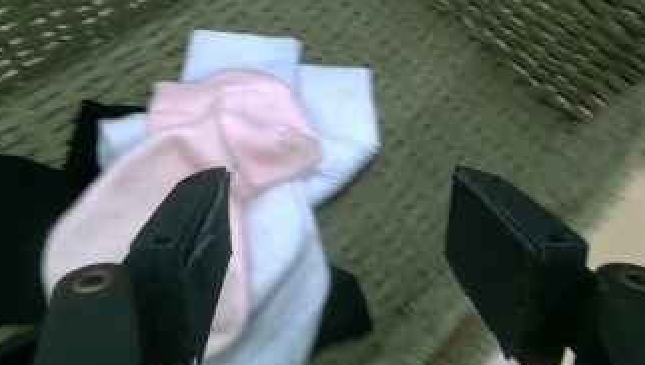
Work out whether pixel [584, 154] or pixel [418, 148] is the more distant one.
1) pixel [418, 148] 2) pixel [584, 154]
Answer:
1)
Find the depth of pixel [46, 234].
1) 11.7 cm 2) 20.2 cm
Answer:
2)
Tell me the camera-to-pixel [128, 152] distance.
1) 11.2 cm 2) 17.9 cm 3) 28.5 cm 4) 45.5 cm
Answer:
2)
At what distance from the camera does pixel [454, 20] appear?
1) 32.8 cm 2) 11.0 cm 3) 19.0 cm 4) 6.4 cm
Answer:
1)
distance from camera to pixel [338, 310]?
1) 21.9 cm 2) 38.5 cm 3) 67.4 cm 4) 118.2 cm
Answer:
1)
